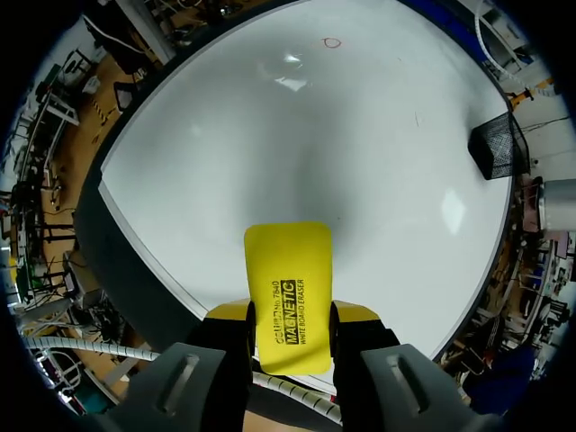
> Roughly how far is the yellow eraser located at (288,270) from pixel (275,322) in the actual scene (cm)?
3.1 cm
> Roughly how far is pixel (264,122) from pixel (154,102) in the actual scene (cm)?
17.6 cm
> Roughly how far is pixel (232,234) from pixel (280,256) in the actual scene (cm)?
9.2 cm
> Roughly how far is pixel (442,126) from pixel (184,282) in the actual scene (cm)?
38.5 cm
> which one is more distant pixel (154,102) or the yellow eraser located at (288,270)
pixel (154,102)
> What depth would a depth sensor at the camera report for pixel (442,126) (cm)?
18.1 cm
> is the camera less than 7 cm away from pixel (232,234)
no
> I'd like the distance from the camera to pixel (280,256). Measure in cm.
9.6 cm
